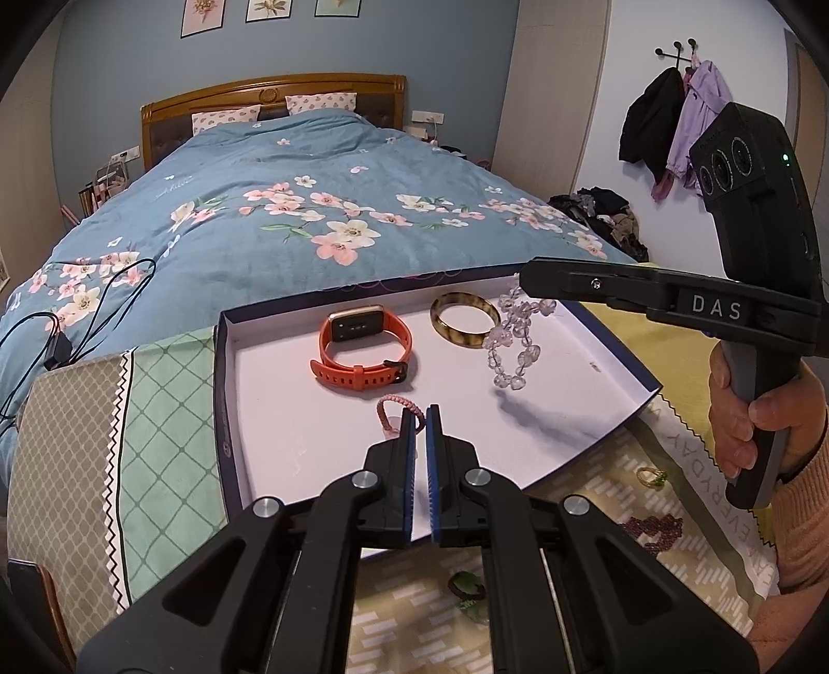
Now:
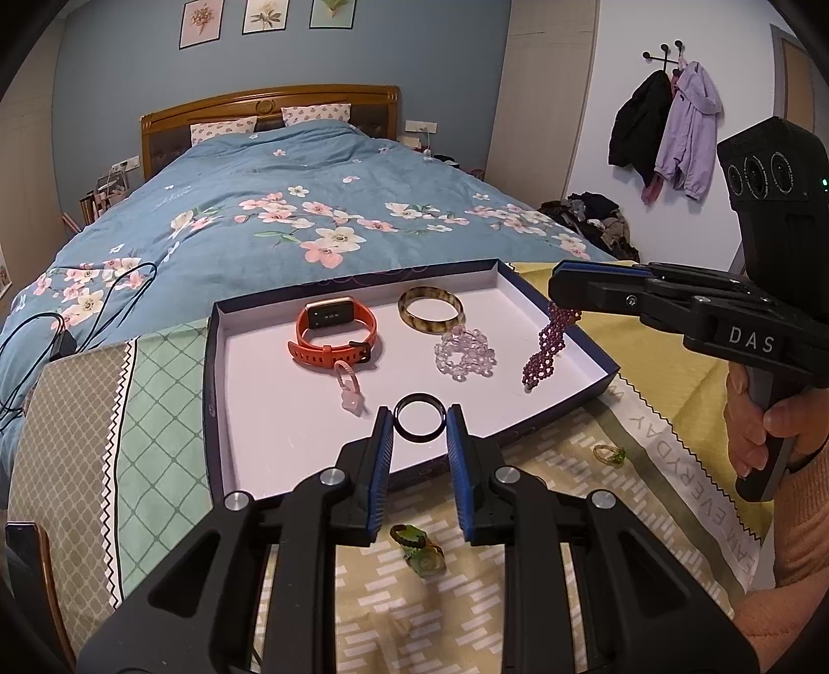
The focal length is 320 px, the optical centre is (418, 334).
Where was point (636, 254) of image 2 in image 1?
[645, 251]
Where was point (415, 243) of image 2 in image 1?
[432, 238]
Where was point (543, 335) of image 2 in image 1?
moved
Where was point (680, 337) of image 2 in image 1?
[705, 347]
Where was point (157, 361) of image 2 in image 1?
[157, 378]
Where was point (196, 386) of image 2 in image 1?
[204, 411]
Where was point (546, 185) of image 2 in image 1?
[554, 179]
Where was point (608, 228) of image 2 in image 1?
[617, 224]
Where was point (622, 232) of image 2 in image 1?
[631, 228]
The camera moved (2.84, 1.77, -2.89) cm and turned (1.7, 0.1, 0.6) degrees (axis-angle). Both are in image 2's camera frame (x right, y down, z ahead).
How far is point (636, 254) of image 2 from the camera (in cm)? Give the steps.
In image 1: (645, 251)
Lens distortion: too large to triangulate
Depth: about 137.3 cm
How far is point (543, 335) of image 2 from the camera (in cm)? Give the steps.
In image 1: it moved, so can't triangulate
Depth: about 15.5 cm
